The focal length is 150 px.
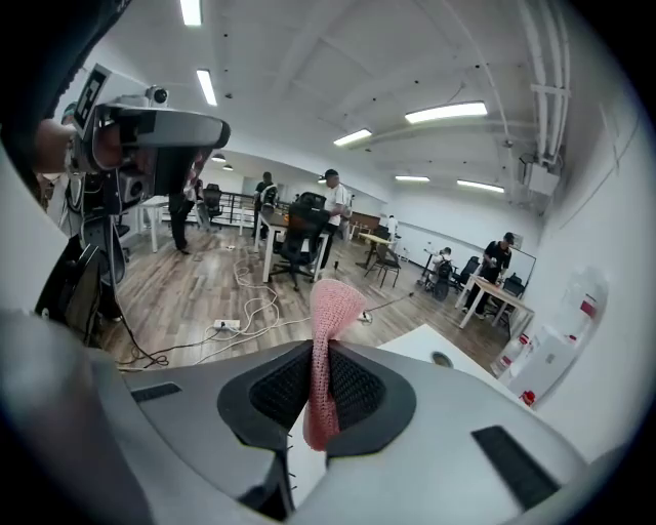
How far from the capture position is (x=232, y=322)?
1143 mm

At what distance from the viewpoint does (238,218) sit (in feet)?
14.18

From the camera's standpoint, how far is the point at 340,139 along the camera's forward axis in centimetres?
318.6

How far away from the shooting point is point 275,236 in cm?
185.3

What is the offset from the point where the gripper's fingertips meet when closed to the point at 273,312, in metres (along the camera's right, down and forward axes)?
(-0.502, 0.423, 1.352)

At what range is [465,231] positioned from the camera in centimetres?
396.9

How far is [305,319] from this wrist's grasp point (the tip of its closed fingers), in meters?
1.48

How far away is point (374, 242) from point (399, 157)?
297.9cm

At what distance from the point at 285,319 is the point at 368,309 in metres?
1.07

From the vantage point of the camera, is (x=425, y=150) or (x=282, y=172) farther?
(x=282, y=172)

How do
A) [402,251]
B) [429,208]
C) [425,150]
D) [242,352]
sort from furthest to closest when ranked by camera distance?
[402,251] → [429,208] → [425,150] → [242,352]

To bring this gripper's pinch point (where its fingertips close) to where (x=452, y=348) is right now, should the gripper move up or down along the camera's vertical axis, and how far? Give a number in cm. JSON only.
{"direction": "down", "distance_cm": 18.7}

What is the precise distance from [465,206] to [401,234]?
257.2 cm

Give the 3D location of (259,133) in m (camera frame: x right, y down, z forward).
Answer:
(-1.821, -3.654, 3.429)

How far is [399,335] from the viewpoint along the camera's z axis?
1547 mm

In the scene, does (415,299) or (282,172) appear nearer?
(415,299)

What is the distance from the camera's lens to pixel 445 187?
4.34 metres

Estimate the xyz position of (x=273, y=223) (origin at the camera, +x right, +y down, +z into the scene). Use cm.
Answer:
(-58.8, -46.7, 169.4)

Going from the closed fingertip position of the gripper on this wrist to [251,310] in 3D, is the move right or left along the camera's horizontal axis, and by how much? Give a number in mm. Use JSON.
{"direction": "left", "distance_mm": 699}

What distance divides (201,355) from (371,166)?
651.9 cm

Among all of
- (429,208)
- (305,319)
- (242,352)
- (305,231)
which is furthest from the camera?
(429,208)

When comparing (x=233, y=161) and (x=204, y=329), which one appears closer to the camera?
(x=204, y=329)

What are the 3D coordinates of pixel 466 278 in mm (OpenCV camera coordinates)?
(3911, 396, 3408)

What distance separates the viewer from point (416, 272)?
4.50 meters

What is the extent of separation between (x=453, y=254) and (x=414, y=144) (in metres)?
3.64

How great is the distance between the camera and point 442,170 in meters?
3.62

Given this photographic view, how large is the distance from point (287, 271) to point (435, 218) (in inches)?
214.42
